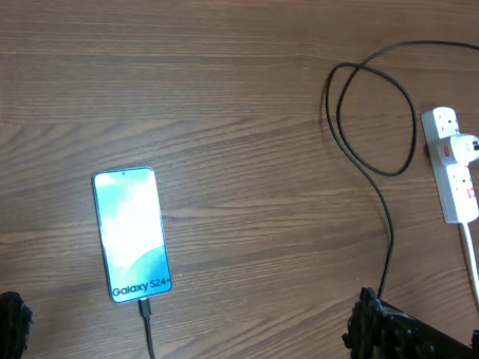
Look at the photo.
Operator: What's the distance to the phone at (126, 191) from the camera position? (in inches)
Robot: That's 16.7in.
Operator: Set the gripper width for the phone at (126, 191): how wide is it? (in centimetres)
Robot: The phone at (126, 191): about 7.6cm.
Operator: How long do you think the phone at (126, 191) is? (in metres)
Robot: Probably 0.157m.
